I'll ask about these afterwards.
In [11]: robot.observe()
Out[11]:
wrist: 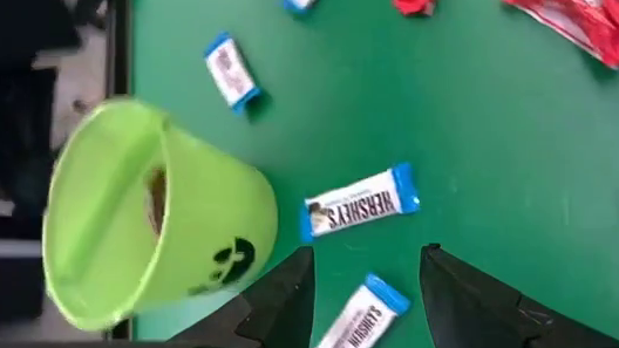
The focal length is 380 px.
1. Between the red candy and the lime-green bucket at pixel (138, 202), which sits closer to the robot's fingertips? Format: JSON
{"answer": "red candy"}
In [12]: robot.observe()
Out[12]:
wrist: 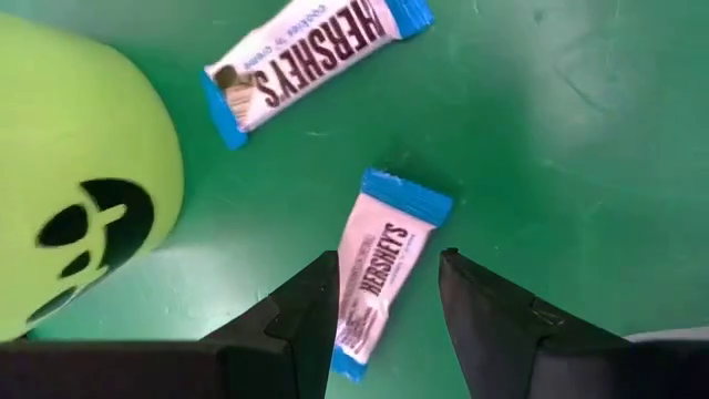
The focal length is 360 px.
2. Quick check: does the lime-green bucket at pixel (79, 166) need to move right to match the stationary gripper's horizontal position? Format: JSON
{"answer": true}
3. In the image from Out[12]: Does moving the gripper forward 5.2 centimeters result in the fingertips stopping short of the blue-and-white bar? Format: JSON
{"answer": false}
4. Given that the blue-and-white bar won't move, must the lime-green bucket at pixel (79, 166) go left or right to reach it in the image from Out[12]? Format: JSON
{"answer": "right"}
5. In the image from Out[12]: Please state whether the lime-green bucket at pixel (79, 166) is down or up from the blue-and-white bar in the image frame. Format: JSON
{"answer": "up"}
